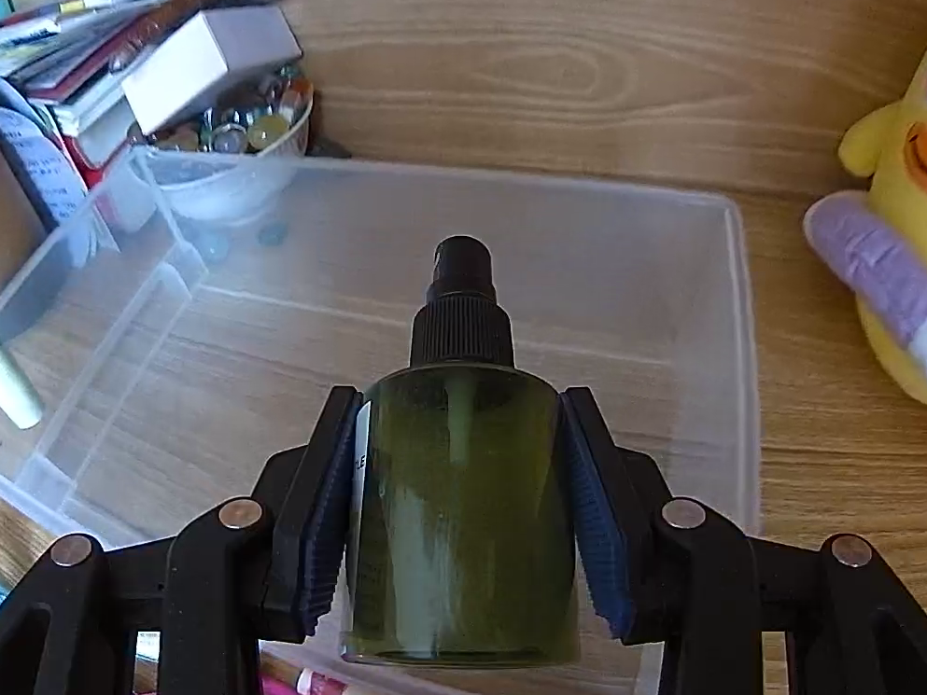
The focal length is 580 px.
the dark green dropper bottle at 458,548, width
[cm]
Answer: Just about 3.4 centimeters.
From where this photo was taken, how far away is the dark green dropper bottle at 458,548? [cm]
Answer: It's 7.7 centimeters away.
